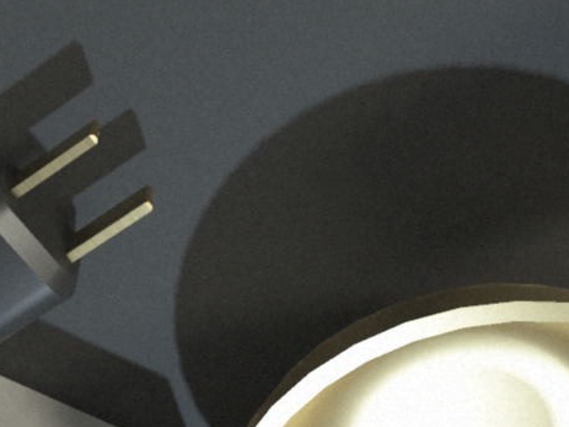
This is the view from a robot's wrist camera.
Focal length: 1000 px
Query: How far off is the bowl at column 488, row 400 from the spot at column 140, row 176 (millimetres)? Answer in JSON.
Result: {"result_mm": 69}
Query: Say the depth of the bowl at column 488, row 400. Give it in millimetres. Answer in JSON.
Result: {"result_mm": 170}
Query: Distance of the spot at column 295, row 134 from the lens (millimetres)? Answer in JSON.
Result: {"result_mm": 151}
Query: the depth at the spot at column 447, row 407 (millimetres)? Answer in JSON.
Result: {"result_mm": 170}
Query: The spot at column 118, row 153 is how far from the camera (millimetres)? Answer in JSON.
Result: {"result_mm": 150}
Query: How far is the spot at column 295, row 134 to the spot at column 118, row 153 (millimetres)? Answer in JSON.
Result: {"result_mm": 27}
